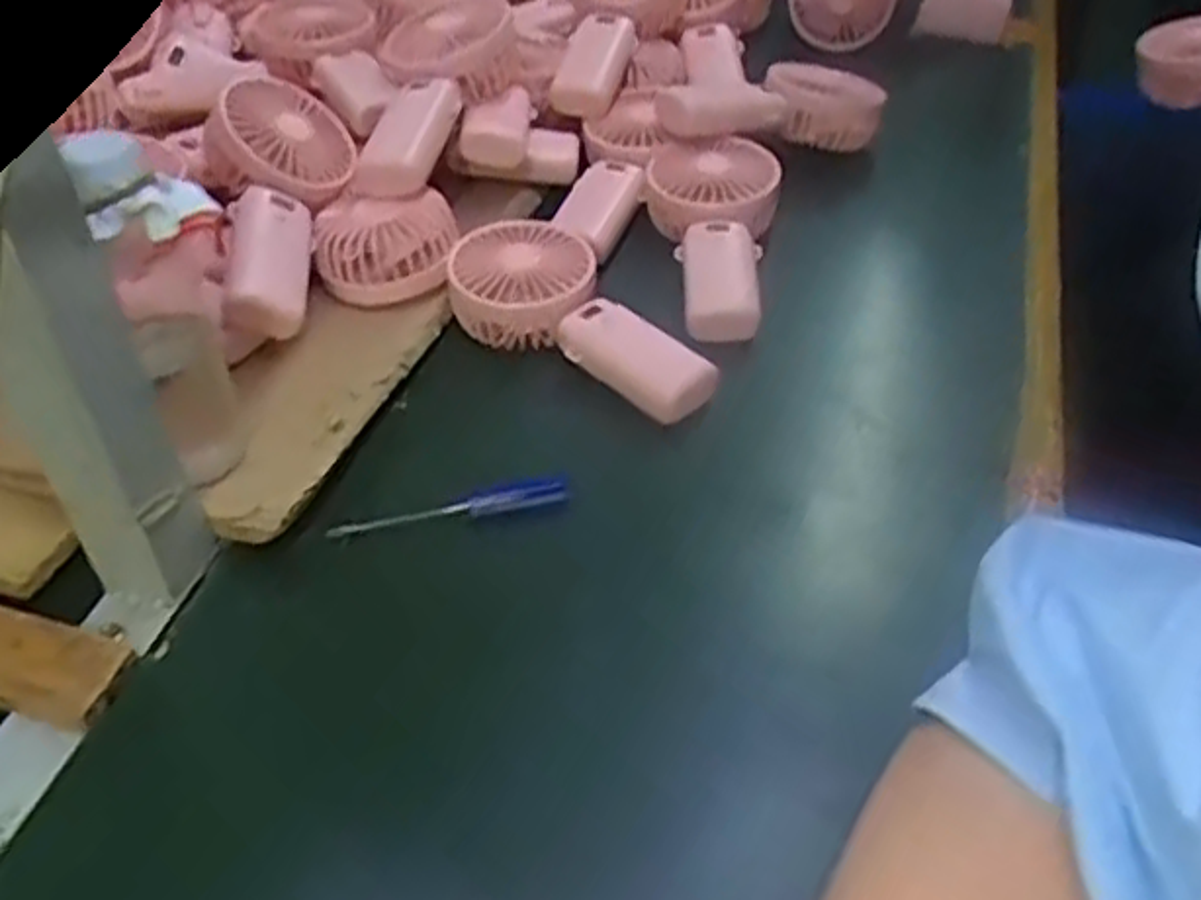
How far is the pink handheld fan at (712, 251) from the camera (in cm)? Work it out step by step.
Opposite edges: (712, 138), (712, 343)
Real size parallel to the image plane ≈ 13.2 cm
Size in the image = 343 - 138 = 205 px
Focal length ≈ 1110 px
Depth = focal length · real size / size in the image = 1110 · 13.2 / 205 = 71.5 cm
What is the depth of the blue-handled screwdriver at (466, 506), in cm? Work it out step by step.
Opposite edges: (325, 536), (568, 488)
Real size parallel to the image plane ≈ 12.5 cm
Size in the image = √((568 - 325)² + (536 - 488)²) = 248 px
Depth = focal length · real size / size in the image = 1110 · 12.5 / 248 = 55.9 cm
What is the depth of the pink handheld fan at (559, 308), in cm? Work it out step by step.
Opposite edges: (449, 254), (719, 375)
Real size parallel to the image plane ≈ 17.4 cm
Size in the image = √((719 - 449)² + (375 - 254)²) = 296 px
Depth = focal length · real size / size in the image = 1110 · 17.4 / 296 = 65.2 cm
